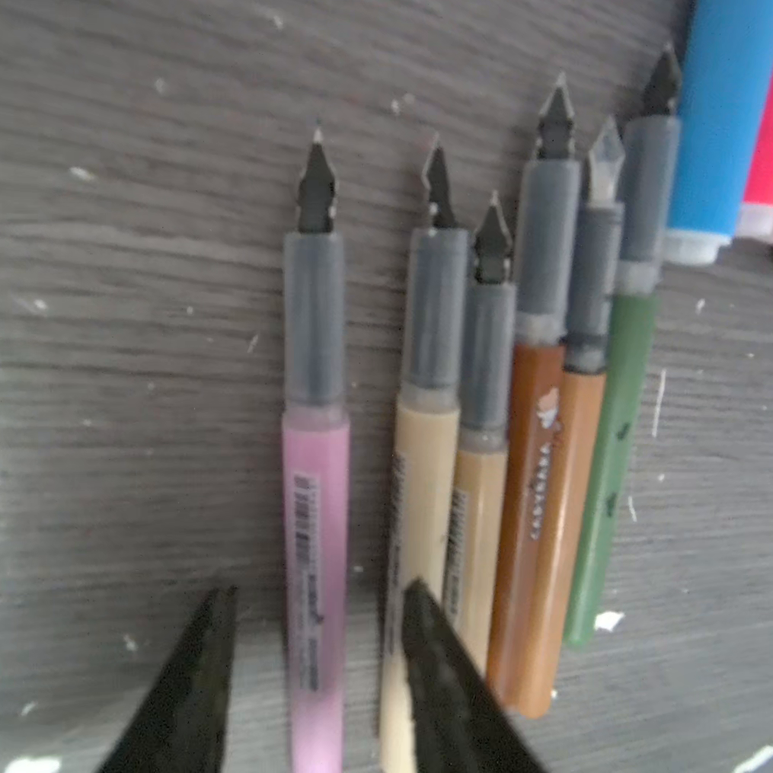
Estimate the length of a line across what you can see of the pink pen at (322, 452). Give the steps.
Real size ≈ 1.2 cm
Endpoints: (282, 452), (349, 452)
Size in pixels = 349 − 282 = 67 px
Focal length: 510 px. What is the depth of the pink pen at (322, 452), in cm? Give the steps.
Distance = focal length × real size ÷ size in pixels = 510 × 1.2 ÷ 67 = 9.1 cm
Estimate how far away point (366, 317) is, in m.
0.097
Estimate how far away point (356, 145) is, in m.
0.091
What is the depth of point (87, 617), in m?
0.089
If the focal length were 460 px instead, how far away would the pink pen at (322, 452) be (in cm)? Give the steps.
Distance = focal length × real size ÷ size in pixels = 460 × 1.2 ÷ 67 = 8.2 cm
